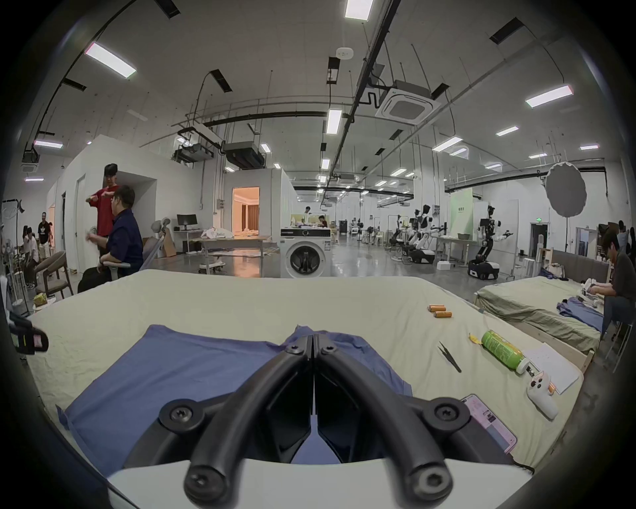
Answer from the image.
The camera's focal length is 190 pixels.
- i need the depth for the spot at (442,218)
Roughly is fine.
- Close to 611 centimeters.
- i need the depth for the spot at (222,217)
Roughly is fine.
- Close to 665 centimeters.
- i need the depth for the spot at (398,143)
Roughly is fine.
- Close to 746 centimeters.
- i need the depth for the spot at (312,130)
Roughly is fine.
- Close to 707 centimeters.
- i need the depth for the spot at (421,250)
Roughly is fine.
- Close to 438 centimeters.
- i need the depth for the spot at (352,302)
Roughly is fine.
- Close to 76 centimeters.
